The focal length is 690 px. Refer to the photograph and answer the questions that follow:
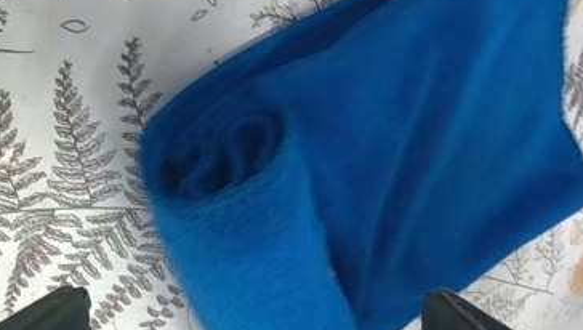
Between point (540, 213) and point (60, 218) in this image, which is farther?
point (540, 213)

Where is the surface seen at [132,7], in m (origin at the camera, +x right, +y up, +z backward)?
(-0.043, 0.042, -0.185)

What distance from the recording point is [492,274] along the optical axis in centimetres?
36.2

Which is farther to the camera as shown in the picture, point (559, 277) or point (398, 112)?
point (559, 277)

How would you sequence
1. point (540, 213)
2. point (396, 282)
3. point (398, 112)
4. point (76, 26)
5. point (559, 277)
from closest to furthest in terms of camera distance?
point (76, 26) → point (398, 112) → point (396, 282) → point (540, 213) → point (559, 277)

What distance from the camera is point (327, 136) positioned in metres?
0.232

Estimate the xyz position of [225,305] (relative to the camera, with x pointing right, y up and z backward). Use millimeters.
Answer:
(-20, -41, -199)

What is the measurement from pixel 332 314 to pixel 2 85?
11.9 cm

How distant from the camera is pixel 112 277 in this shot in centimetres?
21.5

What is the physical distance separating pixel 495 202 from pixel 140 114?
178 mm

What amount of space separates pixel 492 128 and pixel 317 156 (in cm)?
9.3

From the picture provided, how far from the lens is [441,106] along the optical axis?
259 millimetres

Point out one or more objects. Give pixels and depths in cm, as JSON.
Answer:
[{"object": "blue towel", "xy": [385, 159], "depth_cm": 25.1}]

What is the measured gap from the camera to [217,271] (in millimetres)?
193

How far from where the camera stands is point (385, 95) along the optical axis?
0.240 metres

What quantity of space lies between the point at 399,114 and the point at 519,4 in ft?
0.211

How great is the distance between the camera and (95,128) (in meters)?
0.192

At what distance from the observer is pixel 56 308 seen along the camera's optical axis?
0.418ft
